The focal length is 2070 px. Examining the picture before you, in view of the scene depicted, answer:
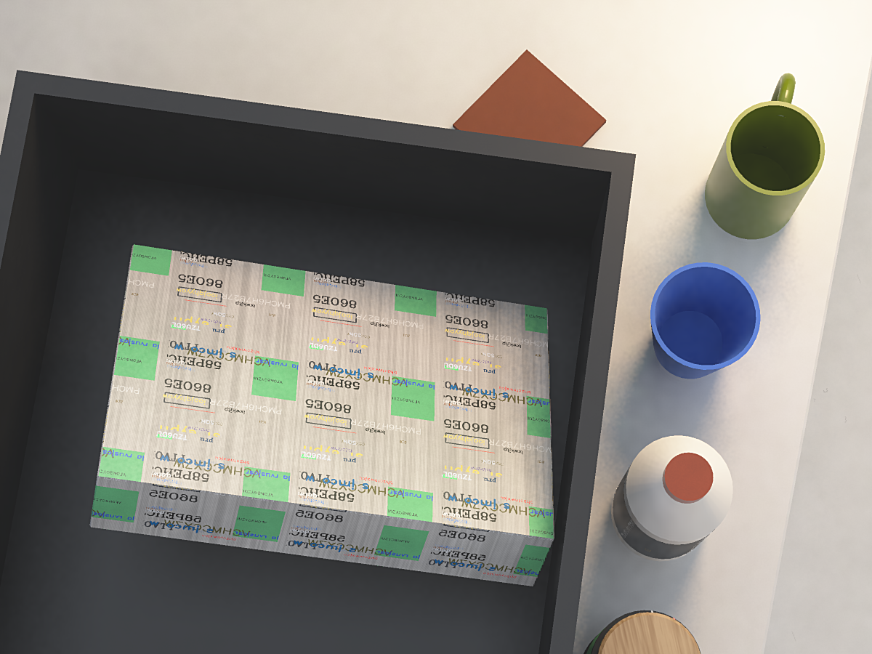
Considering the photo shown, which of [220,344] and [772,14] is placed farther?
[772,14]

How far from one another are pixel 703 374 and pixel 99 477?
424 mm

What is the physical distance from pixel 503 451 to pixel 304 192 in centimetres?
25.9

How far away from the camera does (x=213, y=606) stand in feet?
4.66

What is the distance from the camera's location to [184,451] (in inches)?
50.18

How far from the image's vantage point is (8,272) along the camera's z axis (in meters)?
1.32

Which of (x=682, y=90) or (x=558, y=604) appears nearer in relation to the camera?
(x=558, y=604)

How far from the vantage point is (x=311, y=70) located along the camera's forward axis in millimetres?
1508

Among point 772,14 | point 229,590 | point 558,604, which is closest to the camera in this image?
point 558,604

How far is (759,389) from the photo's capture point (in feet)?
4.78

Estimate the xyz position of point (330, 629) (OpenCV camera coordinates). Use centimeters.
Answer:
(-7.2, 20.7, 141.7)

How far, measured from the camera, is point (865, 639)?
2.05 m

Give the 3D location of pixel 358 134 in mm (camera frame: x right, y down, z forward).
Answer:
(-49, -123, 1320)

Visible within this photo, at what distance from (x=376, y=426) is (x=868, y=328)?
0.94 meters

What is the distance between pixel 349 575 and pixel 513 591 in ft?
0.37

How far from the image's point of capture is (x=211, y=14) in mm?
1517

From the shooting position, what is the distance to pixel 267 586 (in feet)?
4.67
